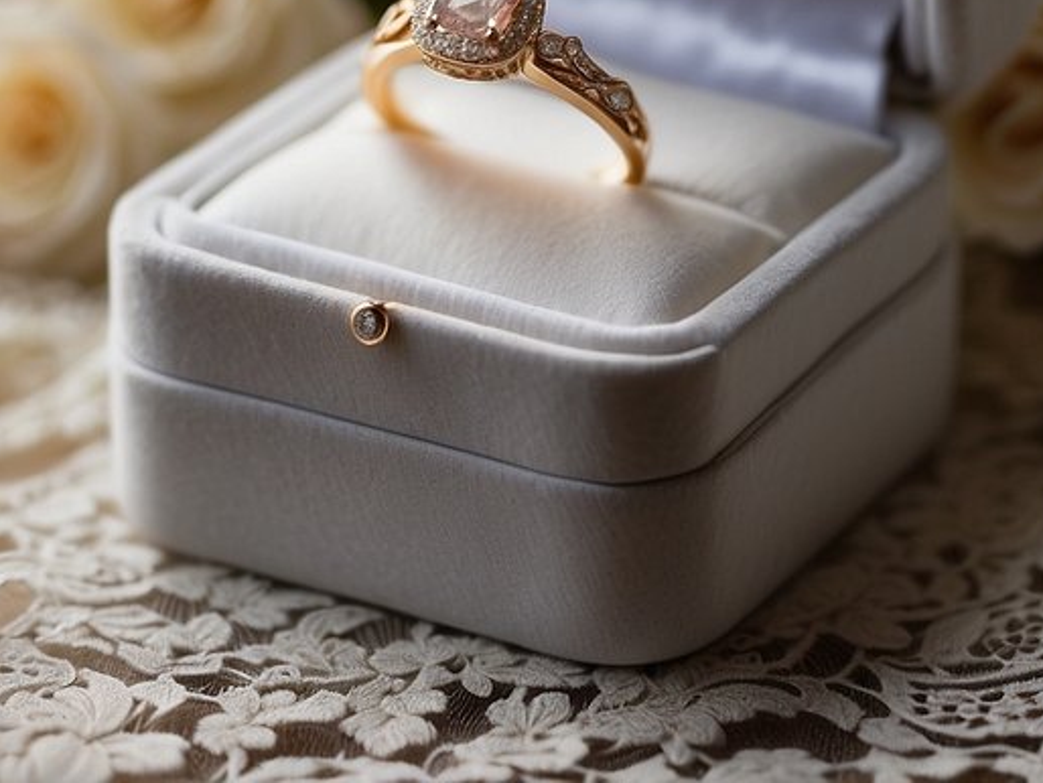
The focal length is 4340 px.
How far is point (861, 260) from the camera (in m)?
0.353
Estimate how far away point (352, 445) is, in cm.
34.5
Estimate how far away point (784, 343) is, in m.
0.344
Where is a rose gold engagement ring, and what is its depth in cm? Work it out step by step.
Pixel: (498, 51)
Edge pixels: (386, 13), (644, 110)
Size in pixels = √((644 - 386)² + (110 - 13)²) = 276 px
True size ≈ 2.2 cm
Distance from the camera = focal length × true size / size in pixels = 4340 × 2.2 / 276 = 34.6 cm
